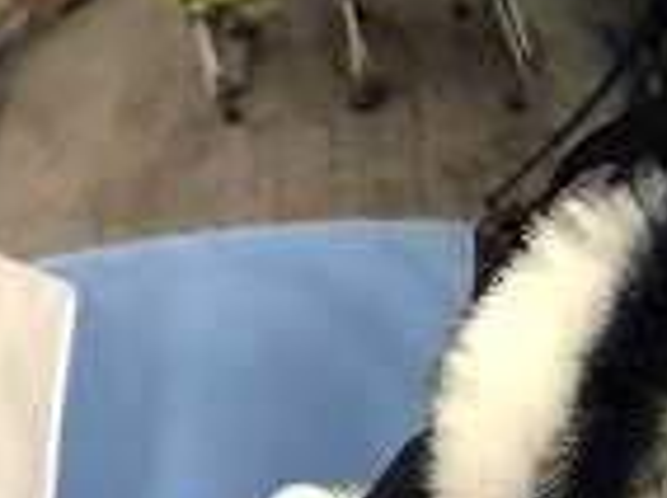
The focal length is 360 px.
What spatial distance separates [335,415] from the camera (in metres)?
0.284

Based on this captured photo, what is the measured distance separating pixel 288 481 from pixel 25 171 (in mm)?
2032

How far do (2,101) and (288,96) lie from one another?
2152 millimetres

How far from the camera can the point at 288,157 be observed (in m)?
1.256

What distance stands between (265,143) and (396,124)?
1.413 ft

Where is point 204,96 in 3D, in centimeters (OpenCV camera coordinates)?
(-44.7, -63.2, 144.0)

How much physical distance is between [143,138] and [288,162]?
648 millimetres

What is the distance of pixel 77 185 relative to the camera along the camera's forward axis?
4.446 ft

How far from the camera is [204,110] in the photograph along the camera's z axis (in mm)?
1408

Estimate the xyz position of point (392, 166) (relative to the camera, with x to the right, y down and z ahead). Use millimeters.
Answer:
(183, -238, 1197)

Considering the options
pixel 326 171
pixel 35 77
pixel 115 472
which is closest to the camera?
pixel 115 472

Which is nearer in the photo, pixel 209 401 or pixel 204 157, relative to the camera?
pixel 209 401

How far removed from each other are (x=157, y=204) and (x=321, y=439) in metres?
1.187

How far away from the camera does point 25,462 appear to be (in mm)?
230

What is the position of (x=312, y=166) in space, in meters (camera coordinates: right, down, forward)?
(-0.055, -0.253, 1.230)

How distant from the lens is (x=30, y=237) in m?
1.280

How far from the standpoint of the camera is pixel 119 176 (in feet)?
4.389

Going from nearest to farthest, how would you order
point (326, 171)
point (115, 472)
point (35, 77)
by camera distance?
1. point (115, 472)
2. point (326, 171)
3. point (35, 77)

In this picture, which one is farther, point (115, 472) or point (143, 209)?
point (143, 209)

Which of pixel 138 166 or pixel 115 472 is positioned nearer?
pixel 115 472

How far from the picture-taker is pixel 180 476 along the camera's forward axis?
0.265 m

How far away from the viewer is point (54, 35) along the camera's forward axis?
2.042m

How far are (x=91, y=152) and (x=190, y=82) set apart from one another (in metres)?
0.546
